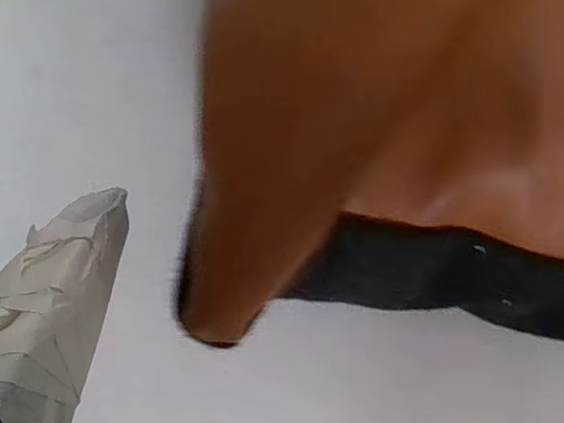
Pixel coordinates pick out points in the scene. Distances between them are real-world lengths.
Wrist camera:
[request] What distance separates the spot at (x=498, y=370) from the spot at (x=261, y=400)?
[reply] Looks like 298 mm.
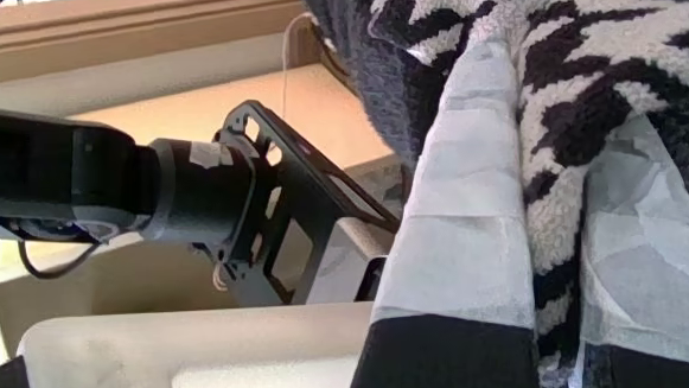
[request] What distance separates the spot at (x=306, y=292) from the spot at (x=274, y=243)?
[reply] Looks like 70 mm.
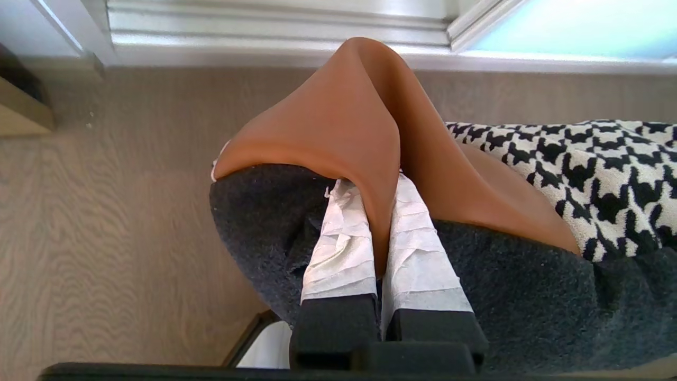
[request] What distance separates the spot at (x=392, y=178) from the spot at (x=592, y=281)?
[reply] Looks like 91 mm.
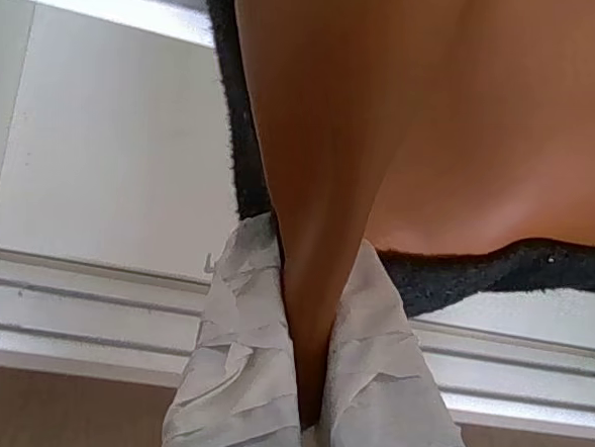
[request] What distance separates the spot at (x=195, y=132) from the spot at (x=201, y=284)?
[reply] Looks like 160 mm.
